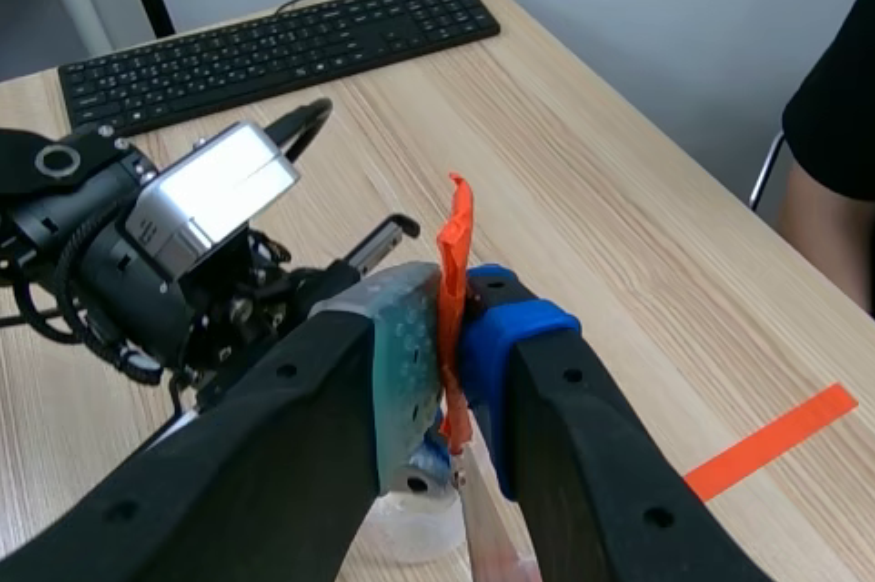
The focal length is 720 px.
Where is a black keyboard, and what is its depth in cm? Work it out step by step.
Pixel: (171, 80)
Edges: (66, 108), (480, 3)
Size in the image = √((480 − 66)² + (108 − 3)²) = 427 px
Actual size ≈ 41.9 cm
Depth = focal length × actual size ÷ size in the image = 720 × 41.9 ÷ 427 = 70.7 cm
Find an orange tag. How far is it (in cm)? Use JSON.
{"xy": [455, 288], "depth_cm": 12.2}
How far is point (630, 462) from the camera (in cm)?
7.4
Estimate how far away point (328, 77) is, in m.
0.698
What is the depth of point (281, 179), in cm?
26.2
